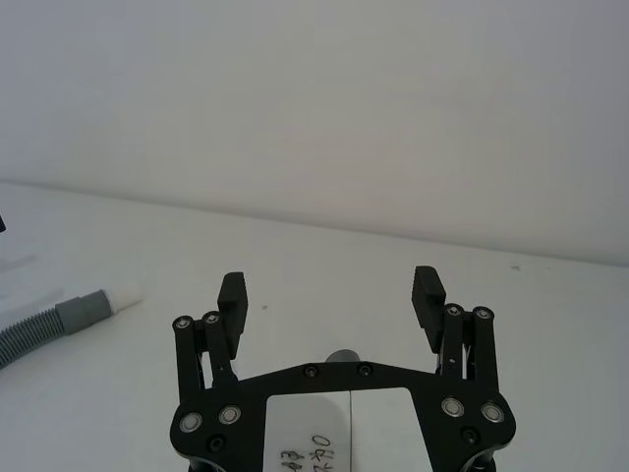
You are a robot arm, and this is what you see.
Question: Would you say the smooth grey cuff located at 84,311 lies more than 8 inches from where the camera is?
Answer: Yes.

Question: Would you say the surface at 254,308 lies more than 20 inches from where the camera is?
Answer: No.

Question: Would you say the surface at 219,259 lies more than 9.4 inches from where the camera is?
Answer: Yes.

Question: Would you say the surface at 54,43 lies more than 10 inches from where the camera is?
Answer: Yes.

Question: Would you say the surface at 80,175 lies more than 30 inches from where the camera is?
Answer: No.

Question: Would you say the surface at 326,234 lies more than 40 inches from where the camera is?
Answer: No.

